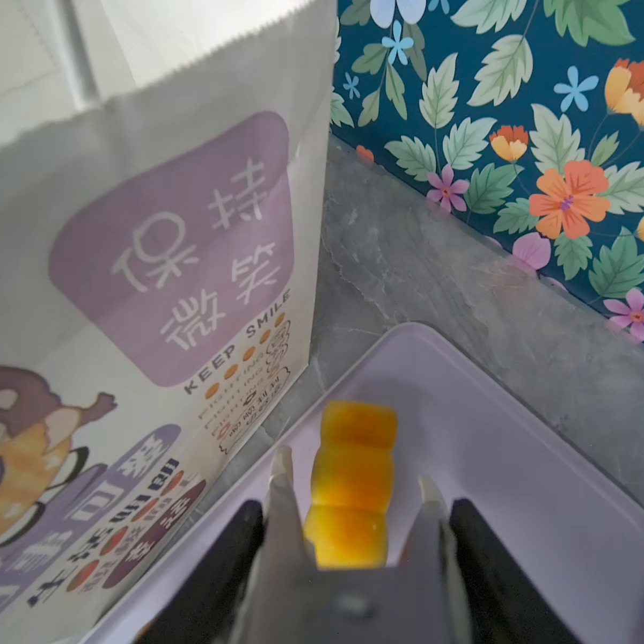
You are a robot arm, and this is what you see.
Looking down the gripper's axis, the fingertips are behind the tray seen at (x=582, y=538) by 116 millimeters.
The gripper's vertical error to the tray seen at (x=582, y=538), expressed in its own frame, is 182 millimeters down.
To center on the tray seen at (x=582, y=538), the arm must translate right.
